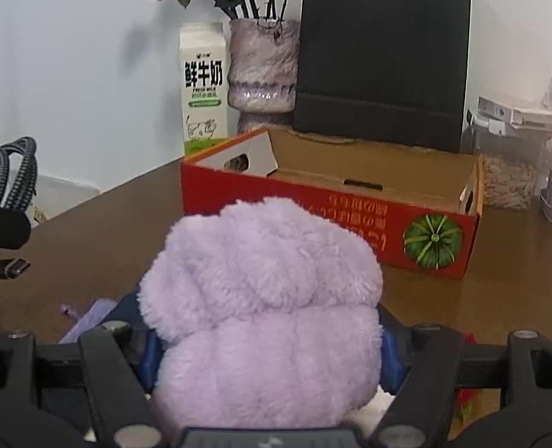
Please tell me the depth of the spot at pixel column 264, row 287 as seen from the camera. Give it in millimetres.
98 millimetres.

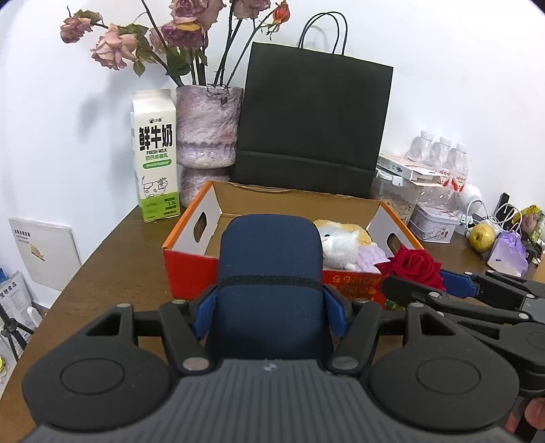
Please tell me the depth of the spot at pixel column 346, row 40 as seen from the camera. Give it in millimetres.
406 millimetres.

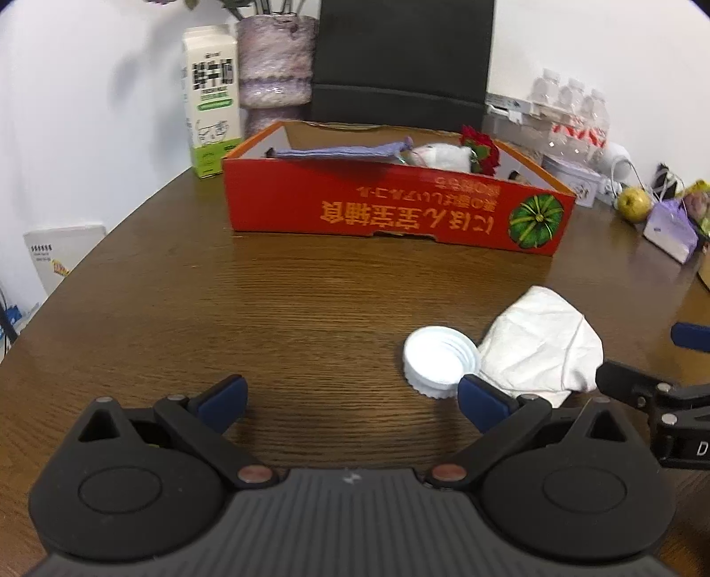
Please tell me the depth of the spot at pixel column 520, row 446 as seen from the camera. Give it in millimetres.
69 millimetres.

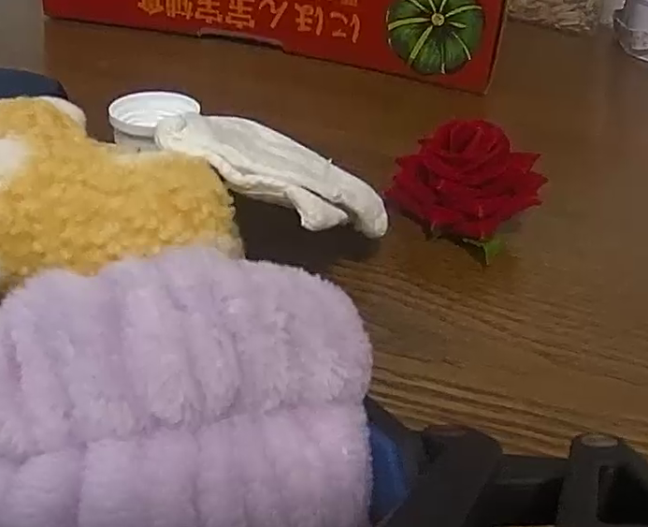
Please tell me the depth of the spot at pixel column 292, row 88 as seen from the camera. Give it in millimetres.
372 millimetres.

